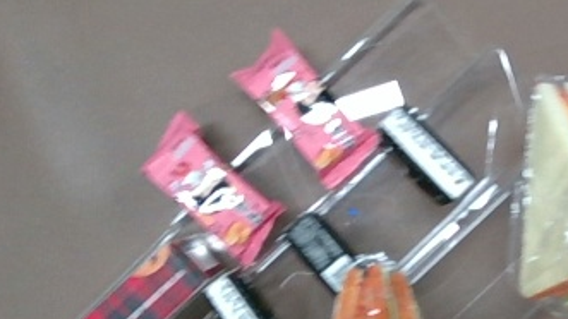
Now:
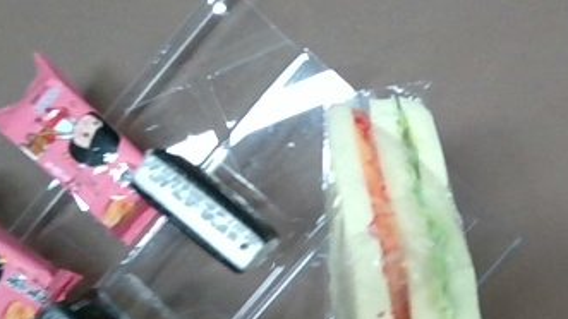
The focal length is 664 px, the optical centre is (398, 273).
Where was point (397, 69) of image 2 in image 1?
[536, 72]
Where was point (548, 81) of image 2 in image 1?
out of view
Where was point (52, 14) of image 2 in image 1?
[269, 3]
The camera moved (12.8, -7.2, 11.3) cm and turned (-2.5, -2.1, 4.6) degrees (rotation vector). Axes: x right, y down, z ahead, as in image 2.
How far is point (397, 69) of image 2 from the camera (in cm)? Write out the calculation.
In image 1: (536, 72)
Lens distortion: small
Corrected for the turn = (536, 72) rotated by (2.5, 2.1, -4.6) degrees = (546, 26)
Disparity in x = 546 − 397 = 149 px
Pixels from centre = 546 − 398 = 148 px
Depth = (focal length × move right − pixels from centre × move ahead) / disparity = (664 × 12.8 − 148 × 11.3) / 149 = (8499.2 − 1672.4) / 149 = 6826.8 / 149 = 45.8 cm
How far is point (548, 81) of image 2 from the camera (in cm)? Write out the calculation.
In image 1: out of view, so can't triangulate
Depth by eye ≈ 46.4 cm
